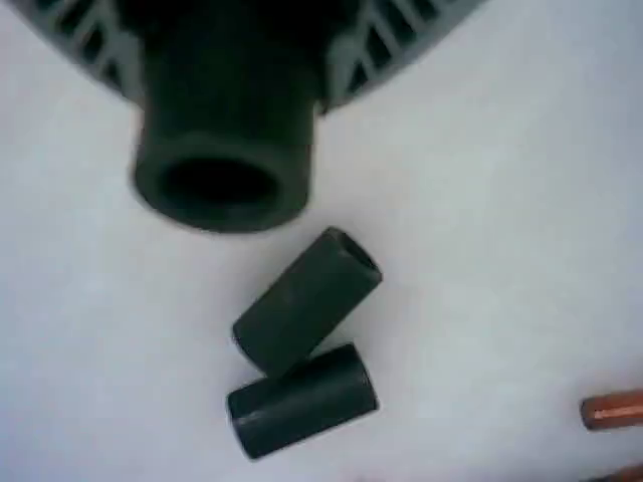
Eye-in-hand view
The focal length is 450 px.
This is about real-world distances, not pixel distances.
how far apart the point at 230,439 and the point at 146,408
Roughly is fine.
=> 5 cm
how far apart the point at 34,465 and the point at 602,375
Roughly is fine.
=> 27 cm
how far apart the point at 604,398 and the point at 372,426
Roughly is fine.
=> 10 cm
What is the distance between the camera and the point at 34,465? Roughly is fine.
=> 22 cm
depth of the point at 372,426
Roughly is fine.
=> 20 cm
Checking: how far is the point at 602,375 from my camera right now? Roughly is fine.
=> 20 cm
how far away is the point at 230,439 from the camera in this shot
Roughly is fine.
=> 21 cm
